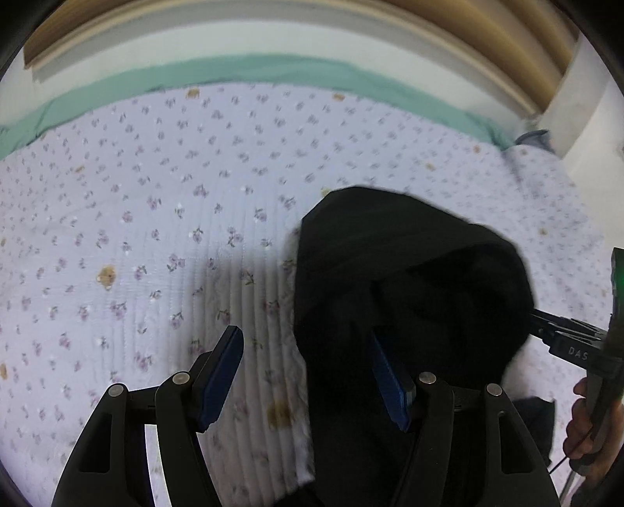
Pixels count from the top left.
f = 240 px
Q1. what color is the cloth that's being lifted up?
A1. it's black.

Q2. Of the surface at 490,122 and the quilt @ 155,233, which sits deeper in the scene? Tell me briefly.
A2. I think the surface at 490,122.

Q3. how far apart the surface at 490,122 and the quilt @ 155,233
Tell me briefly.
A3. I'd say 82.1 centimeters.

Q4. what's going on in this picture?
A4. a wrist or gripper camera looks down at a piece of black fabric being held up over a bed with flowered bedding, with a hand holding a black device at the right edge.

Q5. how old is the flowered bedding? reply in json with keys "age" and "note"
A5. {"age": null, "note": "can't tell its age from a photo"}

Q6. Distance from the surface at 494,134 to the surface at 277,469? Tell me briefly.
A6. approx 82.8 centimeters

